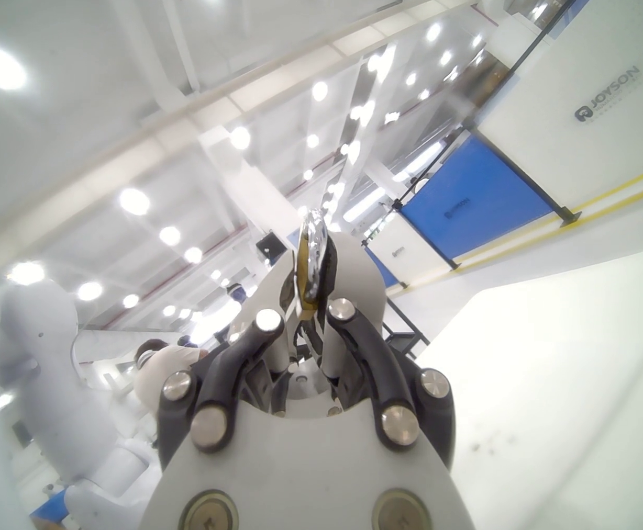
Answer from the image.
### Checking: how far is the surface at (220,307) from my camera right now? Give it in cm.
554.0 cm

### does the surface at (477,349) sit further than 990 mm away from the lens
no

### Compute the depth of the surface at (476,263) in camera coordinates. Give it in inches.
117.1 in

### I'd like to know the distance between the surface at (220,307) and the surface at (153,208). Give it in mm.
3184 mm

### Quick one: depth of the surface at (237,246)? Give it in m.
4.893 m

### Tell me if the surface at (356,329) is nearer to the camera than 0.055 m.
no

